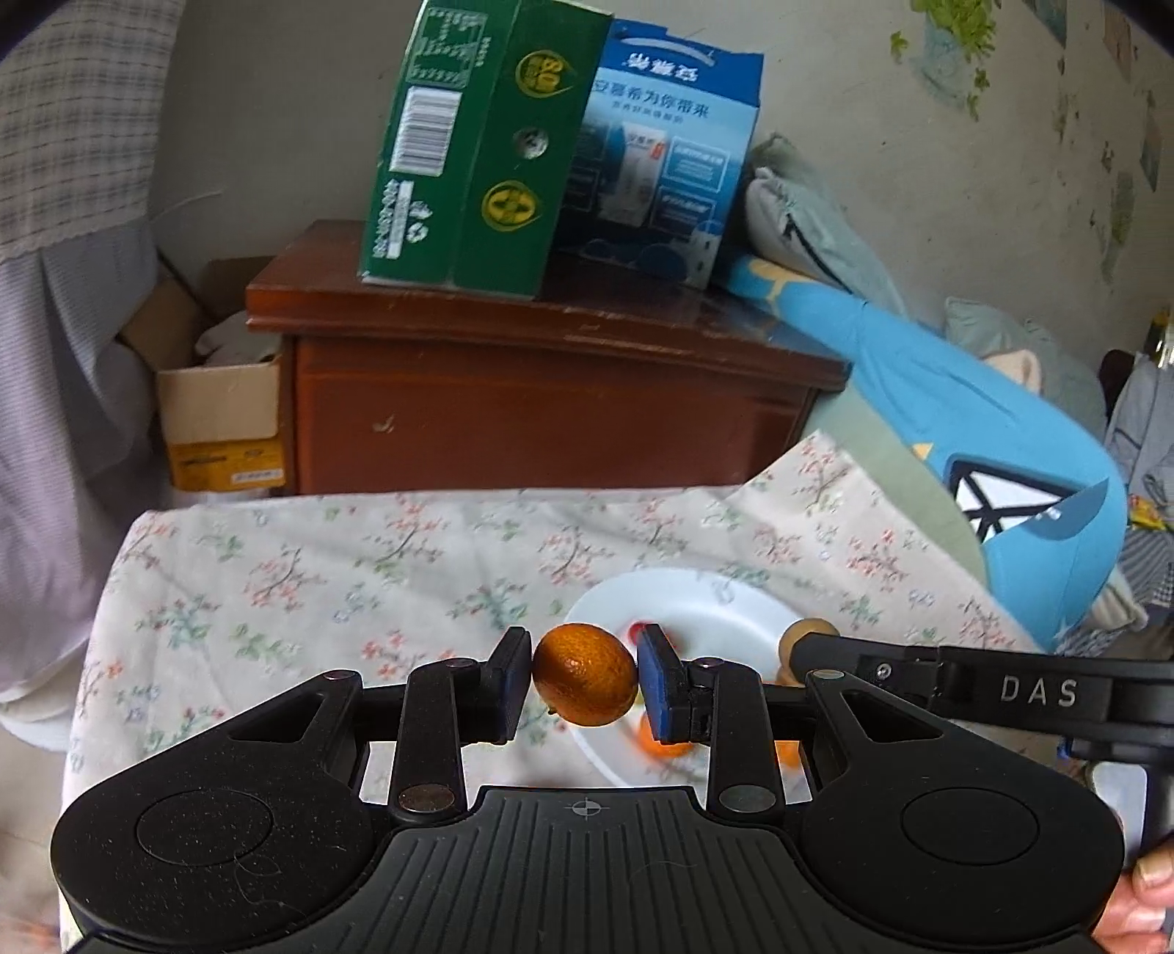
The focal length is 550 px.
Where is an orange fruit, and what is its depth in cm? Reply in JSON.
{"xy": [585, 674], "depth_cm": 14.4}
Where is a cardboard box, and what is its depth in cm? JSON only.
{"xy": [495, 78], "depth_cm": 23.6}
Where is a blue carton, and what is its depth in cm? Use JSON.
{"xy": [670, 114], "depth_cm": 47.1}
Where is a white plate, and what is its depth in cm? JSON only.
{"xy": [711, 614], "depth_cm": 37.5}
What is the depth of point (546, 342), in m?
0.343
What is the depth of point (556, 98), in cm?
25.2
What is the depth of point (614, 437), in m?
0.431
